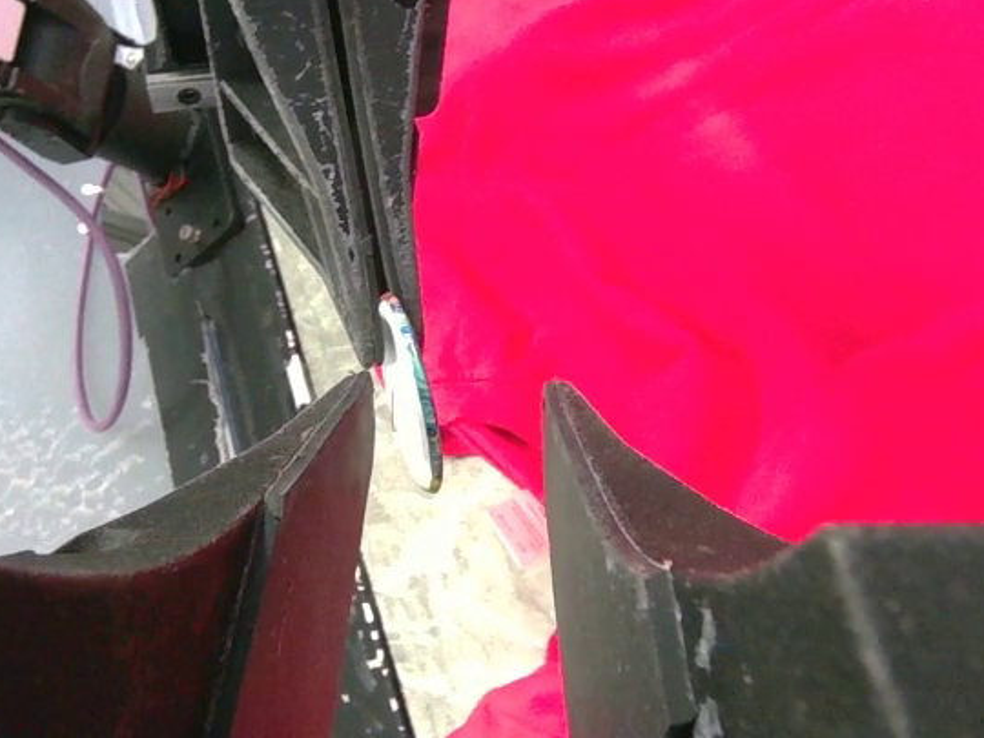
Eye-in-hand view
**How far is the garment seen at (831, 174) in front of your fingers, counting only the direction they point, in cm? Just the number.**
15.4

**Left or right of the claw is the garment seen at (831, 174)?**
right

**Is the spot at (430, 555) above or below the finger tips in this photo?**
below

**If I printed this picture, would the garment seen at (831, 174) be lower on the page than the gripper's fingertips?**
no

